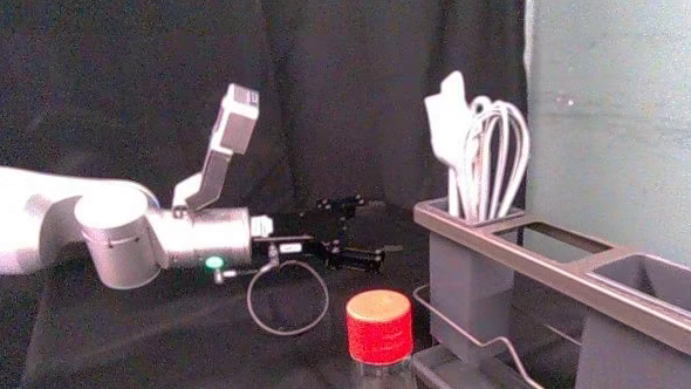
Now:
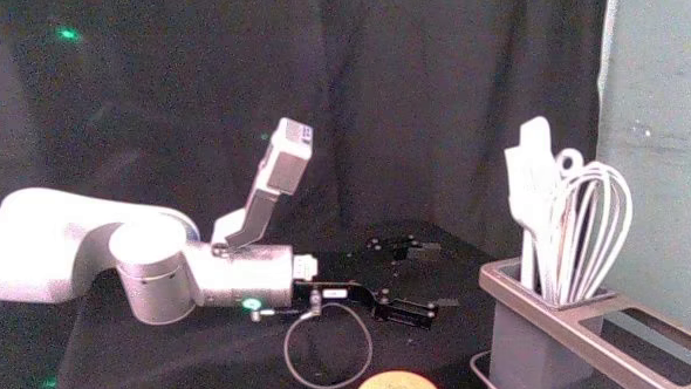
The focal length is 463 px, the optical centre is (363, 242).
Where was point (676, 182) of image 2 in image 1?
[597, 144]
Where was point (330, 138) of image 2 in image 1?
[279, 122]
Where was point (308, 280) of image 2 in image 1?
[265, 237]
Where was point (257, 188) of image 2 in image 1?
[211, 149]
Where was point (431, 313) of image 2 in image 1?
[378, 257]
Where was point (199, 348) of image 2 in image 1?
[166, 318]
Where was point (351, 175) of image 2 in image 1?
[302, 157]
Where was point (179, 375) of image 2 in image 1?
[149, 341]
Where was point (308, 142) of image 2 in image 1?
[256, 106]
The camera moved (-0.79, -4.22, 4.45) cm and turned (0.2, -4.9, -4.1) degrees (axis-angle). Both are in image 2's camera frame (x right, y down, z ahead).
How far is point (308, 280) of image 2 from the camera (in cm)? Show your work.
Match in image 1: (265, 237)
Lens distortion: small
Without the rotation = (265, 237) rotated by (-0.2, 4.9, 4.1) degrees = (306, 233)
Disparity in y = 233 - 280 = -47 px
Pixels from centre = 233 - 242 = -9 px
Depth = (focal length · move down - pixels from centre · move ahead) / disparity = (463 · (-4.22) - (-9) · 4.45) / (-47) = (-1953.86 - (-40.05)) / (-47) = -1913.81 / (-47) = 40.7 cm
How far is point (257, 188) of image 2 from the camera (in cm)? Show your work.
Match in image 1: (211, 149)
Lens distortion: small
Without the rotation = (211, 149) rotated by (-0.2, 4.9, 4.1) degrees = (261, 144)
Disparity in y = 144 - 188 = -44 px
Pixels from centre = 144 - 242 = -98 px
Depth = (focal length · move down - pixels from centre · move ahead) / disparity = (463 · (-4.22) - (-98) · 4.45) / (-44) = (-1953.86 - (-436.1)) / (-44) = -1517.76 / (-44) = 34.5 cm
